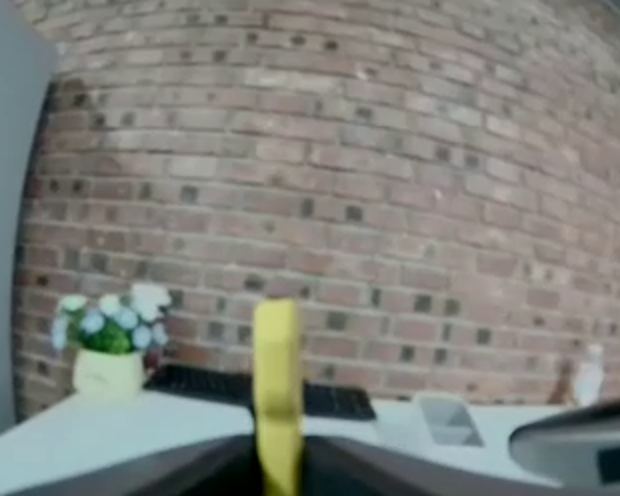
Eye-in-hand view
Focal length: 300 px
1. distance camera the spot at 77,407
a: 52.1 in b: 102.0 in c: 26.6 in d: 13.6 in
d
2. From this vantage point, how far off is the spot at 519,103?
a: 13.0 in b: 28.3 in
b
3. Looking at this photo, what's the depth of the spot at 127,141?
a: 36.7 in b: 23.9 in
b
